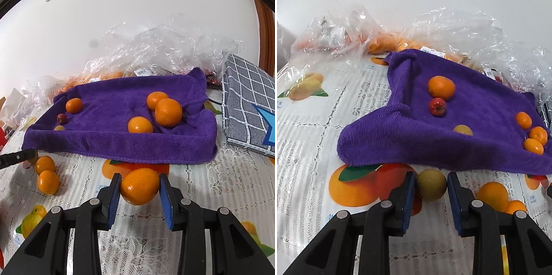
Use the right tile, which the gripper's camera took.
the red fruit at (x=437, y=107) broader than 0.9 cm
Write 1 for yes and 0 for no. 1
